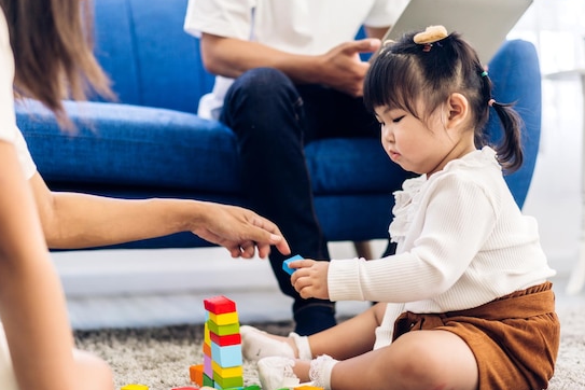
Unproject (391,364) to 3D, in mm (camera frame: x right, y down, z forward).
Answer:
(127, 217, 1009)

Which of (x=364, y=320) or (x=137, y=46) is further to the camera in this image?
(x=137, y=46)

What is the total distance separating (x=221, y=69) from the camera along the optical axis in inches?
70.9

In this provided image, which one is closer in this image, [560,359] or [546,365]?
[546,365]

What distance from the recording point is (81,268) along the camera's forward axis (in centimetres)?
250

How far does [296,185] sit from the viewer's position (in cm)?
152

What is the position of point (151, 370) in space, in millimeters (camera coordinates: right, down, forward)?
(-231, 287, 1291)

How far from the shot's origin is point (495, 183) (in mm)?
1094

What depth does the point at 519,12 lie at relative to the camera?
157cm

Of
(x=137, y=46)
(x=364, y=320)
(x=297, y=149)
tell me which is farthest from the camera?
(x=137, y=46)

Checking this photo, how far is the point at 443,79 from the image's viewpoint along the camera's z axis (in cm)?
115

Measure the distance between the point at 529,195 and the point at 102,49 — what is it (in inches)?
61.2

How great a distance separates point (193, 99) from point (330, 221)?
69cm

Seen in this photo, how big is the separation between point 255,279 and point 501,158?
143 centimetres

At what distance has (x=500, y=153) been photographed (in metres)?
1.31

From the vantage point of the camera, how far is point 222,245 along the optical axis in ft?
3.64

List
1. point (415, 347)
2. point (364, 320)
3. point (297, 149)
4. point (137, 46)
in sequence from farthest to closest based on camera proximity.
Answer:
point (137, 46) > point (297, 149) > point (364, 320) > point (415, 347)

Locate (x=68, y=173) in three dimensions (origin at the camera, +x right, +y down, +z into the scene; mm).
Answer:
(-441, -41, 1552)

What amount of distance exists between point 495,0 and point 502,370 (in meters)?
0.77

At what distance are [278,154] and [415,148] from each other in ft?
1.40

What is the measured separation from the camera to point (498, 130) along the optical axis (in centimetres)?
152

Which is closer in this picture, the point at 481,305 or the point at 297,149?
the point at 481,305

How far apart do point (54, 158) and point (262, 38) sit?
24.5 inches
